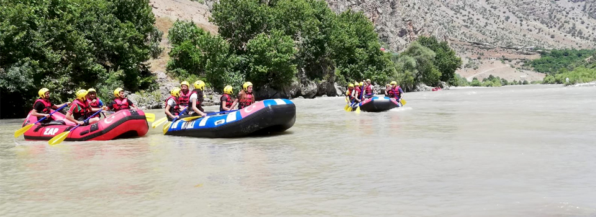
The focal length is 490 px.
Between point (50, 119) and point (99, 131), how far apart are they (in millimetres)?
2280

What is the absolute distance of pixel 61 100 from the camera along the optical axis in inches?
1077

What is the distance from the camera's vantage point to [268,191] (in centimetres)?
620

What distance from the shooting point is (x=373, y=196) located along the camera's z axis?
5.75m

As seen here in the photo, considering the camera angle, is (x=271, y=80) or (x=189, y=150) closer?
(x=189, y=150)

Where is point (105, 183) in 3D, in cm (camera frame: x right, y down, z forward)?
(-271, 105, 696)

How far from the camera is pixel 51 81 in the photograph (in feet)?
83.9

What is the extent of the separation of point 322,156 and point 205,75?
3131 cm

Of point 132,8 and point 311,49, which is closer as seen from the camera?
point 132,8

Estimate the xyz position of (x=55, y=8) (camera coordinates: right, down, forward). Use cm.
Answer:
(-1417, -586, 2888)

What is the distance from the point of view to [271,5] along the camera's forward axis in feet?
164

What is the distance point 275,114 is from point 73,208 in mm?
6905

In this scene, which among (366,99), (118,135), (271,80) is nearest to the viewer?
(118,135)

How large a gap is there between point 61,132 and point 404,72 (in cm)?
5190

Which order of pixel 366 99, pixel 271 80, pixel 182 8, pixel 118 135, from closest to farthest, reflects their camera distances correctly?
1. pixel 118 135
2. pixel 366 99
3. pixel 271 80
4. pixel 182 8

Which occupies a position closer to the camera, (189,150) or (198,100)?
(189,150)

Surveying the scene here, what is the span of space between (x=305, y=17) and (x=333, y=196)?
4207 centimetres

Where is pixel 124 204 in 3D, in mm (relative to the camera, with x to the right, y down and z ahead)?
(-1978, 1100, 5633)

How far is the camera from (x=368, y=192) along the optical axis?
19.6 feet

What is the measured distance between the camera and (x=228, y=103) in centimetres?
1445

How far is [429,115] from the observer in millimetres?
19156

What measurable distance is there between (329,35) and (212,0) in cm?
3315

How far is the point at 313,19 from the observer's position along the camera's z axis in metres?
47.1
